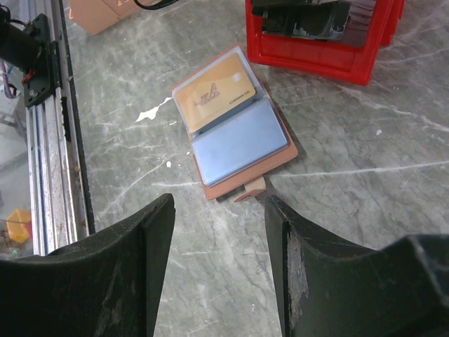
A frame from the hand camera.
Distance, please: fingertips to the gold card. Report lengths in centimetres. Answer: 18.4
